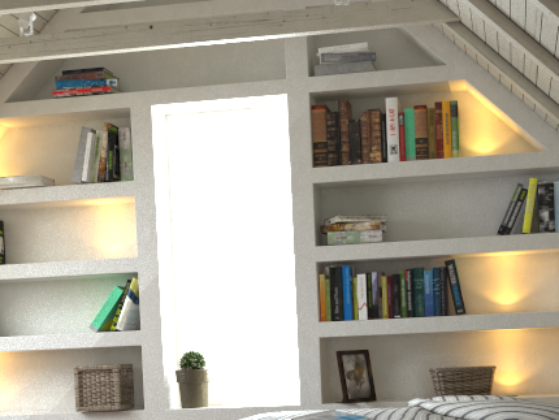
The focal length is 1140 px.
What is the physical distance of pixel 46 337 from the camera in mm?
5091

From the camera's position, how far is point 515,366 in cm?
486

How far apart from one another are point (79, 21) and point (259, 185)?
105cm

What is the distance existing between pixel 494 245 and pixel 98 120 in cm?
190

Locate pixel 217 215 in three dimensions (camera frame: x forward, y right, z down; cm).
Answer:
(537, -29, 3)

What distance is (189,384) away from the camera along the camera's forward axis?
4958 mm

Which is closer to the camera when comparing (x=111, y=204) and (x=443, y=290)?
(x=443, y=290)

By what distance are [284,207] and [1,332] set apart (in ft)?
4.73

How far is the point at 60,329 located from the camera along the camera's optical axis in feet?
17.4

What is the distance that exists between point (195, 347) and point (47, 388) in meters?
0.72

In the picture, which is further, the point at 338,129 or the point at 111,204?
the point at 111,204

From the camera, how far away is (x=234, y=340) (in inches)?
208

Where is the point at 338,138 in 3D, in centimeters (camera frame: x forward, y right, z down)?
(495, 25, -30)

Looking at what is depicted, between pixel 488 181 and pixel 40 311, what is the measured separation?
212 centimetres

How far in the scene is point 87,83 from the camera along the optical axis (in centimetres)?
518

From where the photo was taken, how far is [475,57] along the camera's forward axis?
15.6 feet

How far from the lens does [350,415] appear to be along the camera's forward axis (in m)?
3.39

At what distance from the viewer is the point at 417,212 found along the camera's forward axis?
16.5 ft

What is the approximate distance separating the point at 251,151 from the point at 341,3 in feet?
3.66

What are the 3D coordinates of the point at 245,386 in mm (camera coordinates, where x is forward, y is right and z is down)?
(5174, -159, 803)
